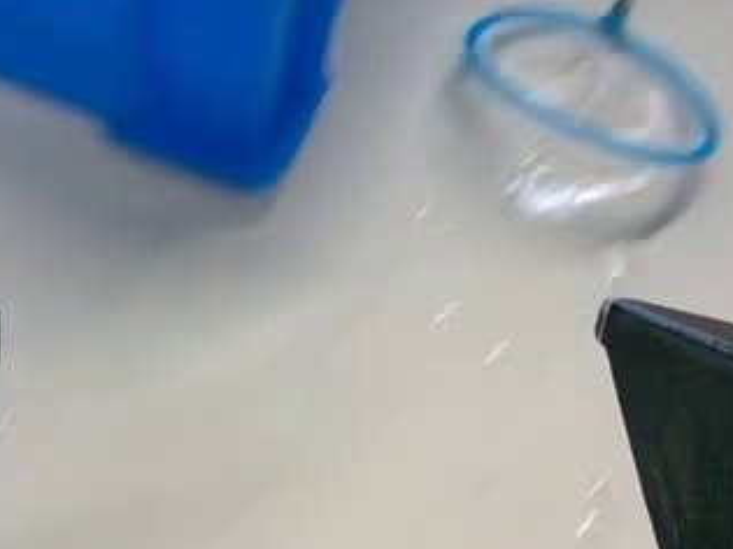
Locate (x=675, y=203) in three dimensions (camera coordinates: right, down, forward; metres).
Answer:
(0.083, -0.019, 0.254)

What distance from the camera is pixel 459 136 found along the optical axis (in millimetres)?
256

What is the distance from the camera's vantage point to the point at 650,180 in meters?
0.257

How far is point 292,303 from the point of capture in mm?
222

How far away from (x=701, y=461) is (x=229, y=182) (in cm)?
17.1

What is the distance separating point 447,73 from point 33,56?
0.382ft

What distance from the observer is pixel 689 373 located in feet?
0.281

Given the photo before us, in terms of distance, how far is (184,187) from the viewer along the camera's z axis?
234 mm

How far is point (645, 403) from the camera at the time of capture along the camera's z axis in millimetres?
94

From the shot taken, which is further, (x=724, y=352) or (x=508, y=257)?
(x=508, y=257)

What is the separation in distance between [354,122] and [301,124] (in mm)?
27

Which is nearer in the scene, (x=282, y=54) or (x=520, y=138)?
(x=282, y=54)

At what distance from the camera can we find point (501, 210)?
246mm

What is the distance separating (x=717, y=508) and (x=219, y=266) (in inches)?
6.28

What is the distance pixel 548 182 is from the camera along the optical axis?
0.252 metres

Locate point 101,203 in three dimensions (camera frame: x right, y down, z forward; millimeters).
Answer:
(-68, -18, 228)
